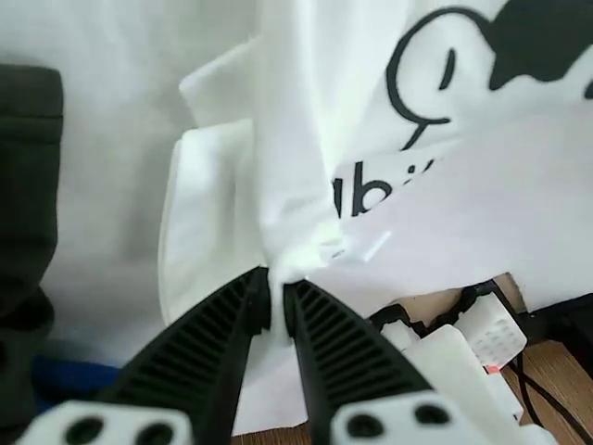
- Taking depth into account, what's the distance between the spot at (365, 94) and the spot at (467, 269)? Use centimetres. Answer in a sentence.
- A straight line from the spot at (365, 94) to the spot at (467, 269) would be 12.4 cm long.
- Taking depth into account, what's the distance between the spot at (447, 47) and the spot at (22, 223)? Use centimetres. Answer in a sentence.
- A straight line from the spot at (447, 47) to the spot at (22, 223) would be 13.3 cm long.
- Taking depth into account, what's the distance between the spot at (376, 295) and the spot at (155, 324)? Use centimetres. Answer in a sentence.
- A straight line from the spot at (376, 295) to the spot at (155, 324) would be 10.4 cm long.
- i need the depth for the spot at (467, 269)
Use centimetres. Answer in a sentence.
- Seen from the camera, the spot at (467, 269) lies at a depth of 21.2 cm.
- Is the camera more than 41 cm away from the spot at (155, 324)?
- No
- Give me the range from the camera to the spot at (376, 295). Use centimetres. Answer in a sentence.
- The spot at (376, 295) lies at roughly 20.7 cm from the camera.
- Estimate how far from the lens the spot at (22, 223) is. Use centimetres. Answer in a sentence.
- The camera is separated from the spot at (22, 223) by 11.7 cm.
